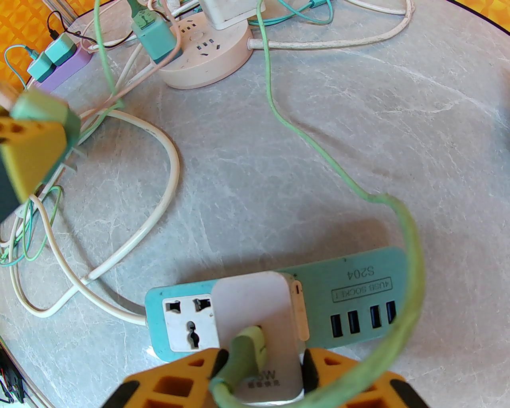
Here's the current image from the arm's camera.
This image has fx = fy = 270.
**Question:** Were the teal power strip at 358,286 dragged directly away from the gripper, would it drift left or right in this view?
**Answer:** Right.

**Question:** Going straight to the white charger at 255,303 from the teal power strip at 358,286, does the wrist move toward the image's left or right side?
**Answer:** Left.

